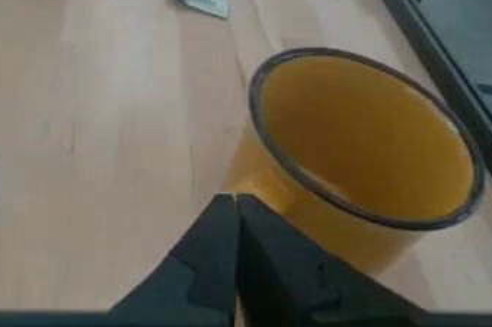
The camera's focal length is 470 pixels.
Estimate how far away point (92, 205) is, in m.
0.265
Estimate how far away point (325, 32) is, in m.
0.450
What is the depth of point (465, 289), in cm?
28.5
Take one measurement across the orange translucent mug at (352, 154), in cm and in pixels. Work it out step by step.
Real span ≈ 10.0 cm
Opposite edges: (249, 91), (460, 220)
Span in pixels = √((460 - 249)² + (220 - 91)²) = 247 px
